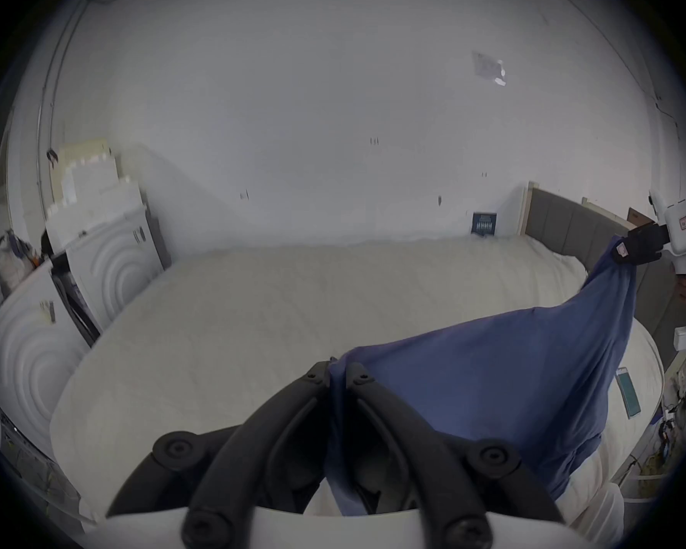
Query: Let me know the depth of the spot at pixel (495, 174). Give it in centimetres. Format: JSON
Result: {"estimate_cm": 92.2}
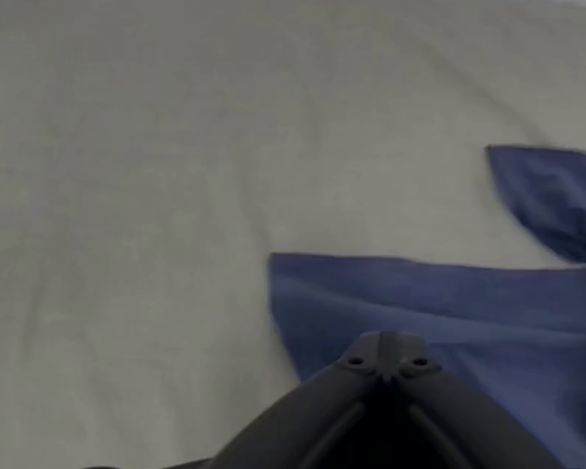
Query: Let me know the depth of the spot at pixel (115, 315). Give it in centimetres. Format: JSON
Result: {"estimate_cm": 27.6}
